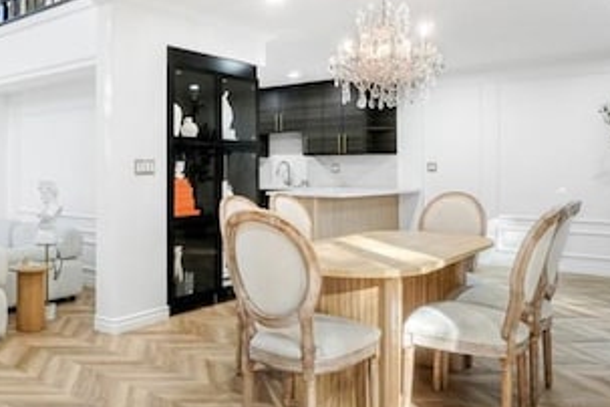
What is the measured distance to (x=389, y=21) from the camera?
370cm

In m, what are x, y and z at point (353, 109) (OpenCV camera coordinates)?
(0.61, -1.34, 8.16)

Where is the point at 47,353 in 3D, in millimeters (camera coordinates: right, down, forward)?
(-1749, 1022, 3598)

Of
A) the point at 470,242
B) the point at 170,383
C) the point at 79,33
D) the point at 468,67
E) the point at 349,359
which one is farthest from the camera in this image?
the point at 468,67

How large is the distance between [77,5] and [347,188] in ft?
15.9

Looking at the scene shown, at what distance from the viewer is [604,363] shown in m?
4.13

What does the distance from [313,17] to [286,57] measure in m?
1.88

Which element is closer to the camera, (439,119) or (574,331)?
(574,331)

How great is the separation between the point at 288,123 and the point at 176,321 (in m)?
4.71

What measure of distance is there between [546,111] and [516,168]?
0.75 m

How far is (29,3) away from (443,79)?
5443mm

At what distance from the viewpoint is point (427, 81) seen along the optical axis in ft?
13.0

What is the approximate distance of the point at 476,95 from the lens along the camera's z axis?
7877 millimetres

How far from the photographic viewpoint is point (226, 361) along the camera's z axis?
372 cm

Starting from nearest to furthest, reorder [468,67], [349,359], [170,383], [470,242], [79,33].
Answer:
[349,359], [170,383], [470,242], [79,33], [468,67]

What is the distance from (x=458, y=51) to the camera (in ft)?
21.7

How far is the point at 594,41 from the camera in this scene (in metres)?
6.39

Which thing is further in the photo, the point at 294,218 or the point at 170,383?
the point at 294,218

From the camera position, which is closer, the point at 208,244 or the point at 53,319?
the point at 53,319

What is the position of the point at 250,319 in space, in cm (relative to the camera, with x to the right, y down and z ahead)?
(-27, 54, 268)

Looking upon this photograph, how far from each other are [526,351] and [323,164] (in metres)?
5.81

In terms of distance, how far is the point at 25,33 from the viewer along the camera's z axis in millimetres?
5313

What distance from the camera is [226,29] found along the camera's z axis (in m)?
5.18
